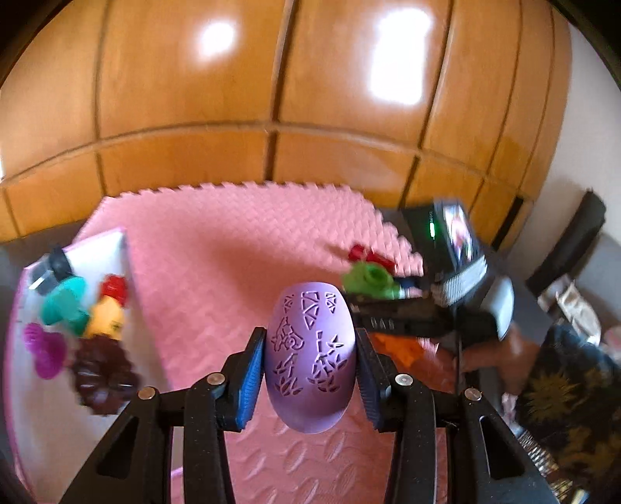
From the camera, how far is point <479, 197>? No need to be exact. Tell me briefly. I'd estimate 72 centimetres.
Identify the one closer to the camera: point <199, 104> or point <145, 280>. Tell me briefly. The closer one is point <145, 280>.
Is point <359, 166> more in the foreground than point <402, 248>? No
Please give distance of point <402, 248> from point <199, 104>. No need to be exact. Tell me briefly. Best guess: 46 centimetres.
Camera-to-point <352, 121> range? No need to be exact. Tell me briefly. About 44 centimetres.
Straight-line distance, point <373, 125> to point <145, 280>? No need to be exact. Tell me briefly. Somewhere around 53 centimetres.
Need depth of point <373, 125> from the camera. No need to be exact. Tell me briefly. It's about 46 centimetres away.
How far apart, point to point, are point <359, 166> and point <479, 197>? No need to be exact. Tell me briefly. My estimate is 58 centimetres.
